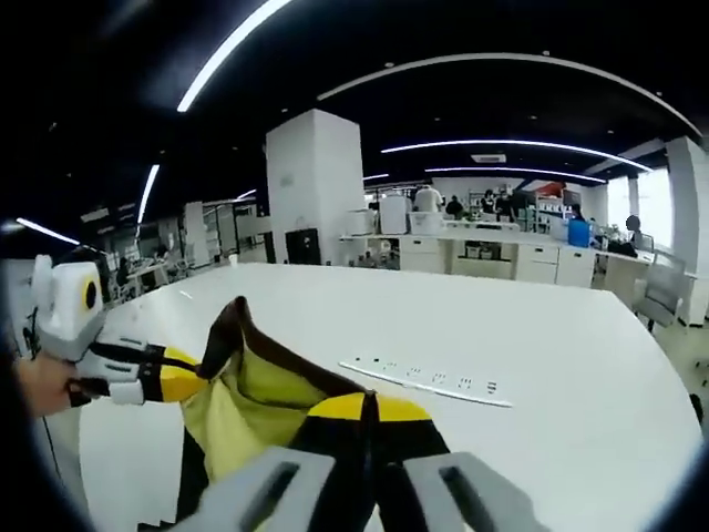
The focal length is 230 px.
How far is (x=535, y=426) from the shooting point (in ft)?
0.65

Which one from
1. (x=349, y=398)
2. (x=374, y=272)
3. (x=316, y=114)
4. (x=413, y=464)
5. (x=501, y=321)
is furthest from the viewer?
(x=316, y=114)

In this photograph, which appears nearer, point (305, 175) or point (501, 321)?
point (501, 321)

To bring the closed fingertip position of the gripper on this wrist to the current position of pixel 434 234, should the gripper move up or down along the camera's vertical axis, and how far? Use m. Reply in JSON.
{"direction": "up", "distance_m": 0.533}

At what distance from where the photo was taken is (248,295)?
0.82 meters

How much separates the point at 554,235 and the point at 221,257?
688.3 centimetres

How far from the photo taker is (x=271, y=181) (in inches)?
104.55

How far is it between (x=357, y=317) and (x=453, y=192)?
632.4cm

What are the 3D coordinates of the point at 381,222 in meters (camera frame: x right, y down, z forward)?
(0.155, -0.617, 2.226)

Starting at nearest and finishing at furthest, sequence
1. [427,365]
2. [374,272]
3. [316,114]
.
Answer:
1. [427,365]
2. [374,272]
3. [316,114]

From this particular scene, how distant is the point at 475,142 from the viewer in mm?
3586

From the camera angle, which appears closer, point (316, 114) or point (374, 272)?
point (374, 272)

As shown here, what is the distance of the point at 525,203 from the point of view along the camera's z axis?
4.10m

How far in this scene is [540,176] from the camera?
4.54 m

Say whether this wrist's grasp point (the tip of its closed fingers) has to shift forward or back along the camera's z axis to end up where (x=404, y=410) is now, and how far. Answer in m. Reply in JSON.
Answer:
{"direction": "back", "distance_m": 0.036}

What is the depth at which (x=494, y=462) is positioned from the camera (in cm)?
17.1

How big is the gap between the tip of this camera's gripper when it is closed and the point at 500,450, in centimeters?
20.5

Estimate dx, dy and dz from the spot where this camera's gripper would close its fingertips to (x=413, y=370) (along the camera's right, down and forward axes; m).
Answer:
(0.068, 0.086, 0.234)

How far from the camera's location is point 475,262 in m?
3.98

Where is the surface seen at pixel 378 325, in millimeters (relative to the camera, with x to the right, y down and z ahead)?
(29, 92, 532)

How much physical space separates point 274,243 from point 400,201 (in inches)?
68.46

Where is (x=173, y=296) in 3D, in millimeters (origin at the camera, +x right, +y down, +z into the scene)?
(-977, 57, 887)

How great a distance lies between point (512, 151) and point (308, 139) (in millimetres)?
4708

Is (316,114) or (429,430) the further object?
(316,114)

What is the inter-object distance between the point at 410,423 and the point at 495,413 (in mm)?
252

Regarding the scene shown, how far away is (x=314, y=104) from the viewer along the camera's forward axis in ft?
7.48

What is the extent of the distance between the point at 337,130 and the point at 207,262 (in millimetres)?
4757
